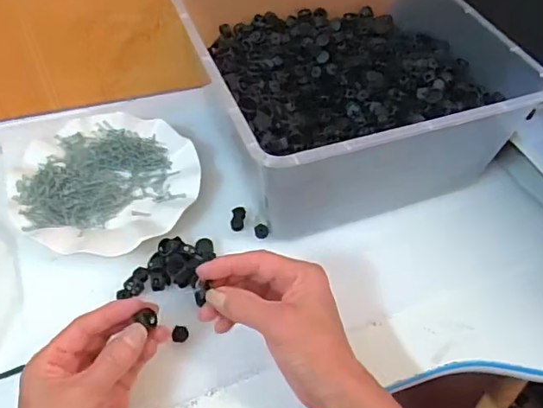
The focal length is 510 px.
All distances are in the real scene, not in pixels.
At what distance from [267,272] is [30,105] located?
1.363 feet

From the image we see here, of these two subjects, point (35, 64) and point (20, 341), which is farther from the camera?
point (35, 64)

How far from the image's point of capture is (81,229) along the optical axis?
0.51 m

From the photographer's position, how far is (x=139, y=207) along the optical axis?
52.5 centimetres

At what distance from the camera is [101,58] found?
23.92 inches

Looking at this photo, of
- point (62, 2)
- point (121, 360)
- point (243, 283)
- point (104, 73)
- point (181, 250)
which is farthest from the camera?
point (104, 73)

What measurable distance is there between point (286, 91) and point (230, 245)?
18.0 cm

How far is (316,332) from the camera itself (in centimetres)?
36.6

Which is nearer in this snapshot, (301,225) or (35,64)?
(301,225)

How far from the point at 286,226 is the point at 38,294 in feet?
0.77

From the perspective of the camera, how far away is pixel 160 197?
1.754 ft

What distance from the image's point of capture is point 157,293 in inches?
18.23

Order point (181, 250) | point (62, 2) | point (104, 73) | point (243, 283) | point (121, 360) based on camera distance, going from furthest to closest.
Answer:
point (104, 73), point (62, 2), point (181, 250), point (243, 283), point (121, 360)

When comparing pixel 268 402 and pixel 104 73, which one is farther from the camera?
pixel 104 73

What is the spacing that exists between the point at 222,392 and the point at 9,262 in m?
0.24

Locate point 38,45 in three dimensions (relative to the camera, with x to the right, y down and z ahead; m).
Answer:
(-0.257, -0.175, 0.577)

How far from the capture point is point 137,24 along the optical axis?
0.60m

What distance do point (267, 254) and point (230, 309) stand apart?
4.9 cm

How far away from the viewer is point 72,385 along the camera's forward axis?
352 millimetres

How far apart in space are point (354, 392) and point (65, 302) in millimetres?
274

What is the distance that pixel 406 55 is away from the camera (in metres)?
0.55

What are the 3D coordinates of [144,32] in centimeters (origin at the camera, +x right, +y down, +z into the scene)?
(-14.9, -20.1, 60.7)

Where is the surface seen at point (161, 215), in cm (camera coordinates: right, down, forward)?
(-11.0, 1.2, 51.6)
